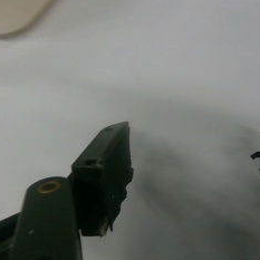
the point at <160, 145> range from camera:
13.3 centimeters
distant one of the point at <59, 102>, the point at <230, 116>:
The point at <59, 102>
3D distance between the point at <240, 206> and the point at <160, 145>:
5.2 centimeters
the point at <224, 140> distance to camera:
12.8 centimeters
